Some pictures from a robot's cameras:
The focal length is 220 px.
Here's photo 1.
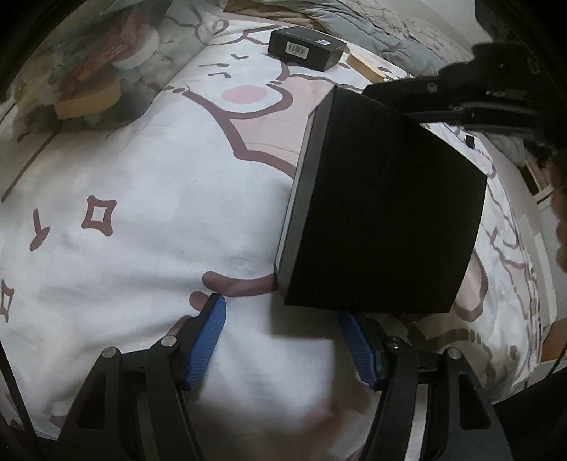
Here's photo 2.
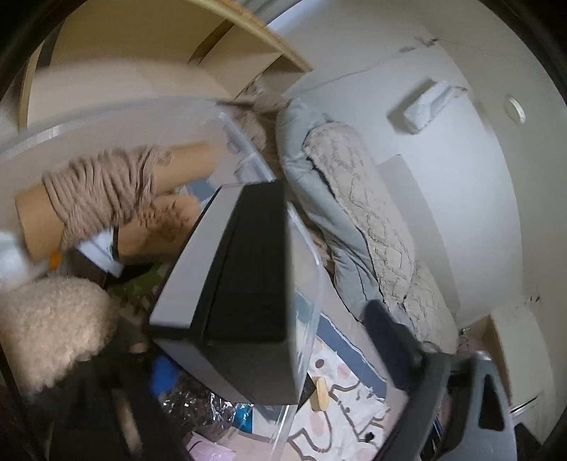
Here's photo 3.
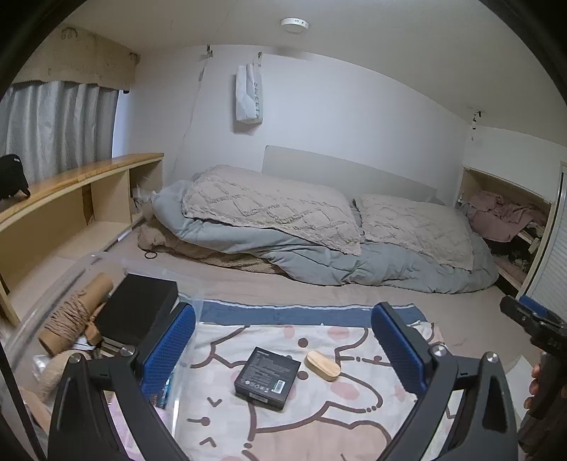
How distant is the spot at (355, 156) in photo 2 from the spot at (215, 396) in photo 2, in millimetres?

712 mm.

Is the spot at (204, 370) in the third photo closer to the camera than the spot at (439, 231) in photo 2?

Yes.

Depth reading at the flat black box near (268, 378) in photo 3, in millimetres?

345 mm.

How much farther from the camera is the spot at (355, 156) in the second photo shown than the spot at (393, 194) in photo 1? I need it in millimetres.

562 mm.

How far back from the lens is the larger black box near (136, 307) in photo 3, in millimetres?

237 mm.

